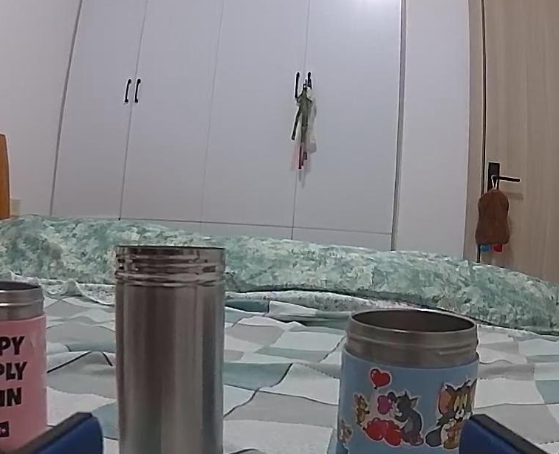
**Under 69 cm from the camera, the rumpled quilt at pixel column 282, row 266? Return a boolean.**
False

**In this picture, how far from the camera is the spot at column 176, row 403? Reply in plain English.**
The estimated depth of the spot at column 176, row 403 from the camera is 28.3 cm.

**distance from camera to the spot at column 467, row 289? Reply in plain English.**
Along the camera's viewing axis, the spot at column 467, row 289 is 111.1 cm out.

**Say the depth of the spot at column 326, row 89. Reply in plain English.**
The distance between the lens and the spot at column 326, row 89 is 242.4 cm.

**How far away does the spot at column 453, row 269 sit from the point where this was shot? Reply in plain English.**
The camera is separated from the spot at column 453, row 269 by 118.3 cm.

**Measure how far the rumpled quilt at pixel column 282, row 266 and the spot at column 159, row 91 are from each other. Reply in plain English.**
The estimated distance from the spot at column 159, row 91 to the rumpled quilt at pixel column 282, row 266 is 171.2 cm.

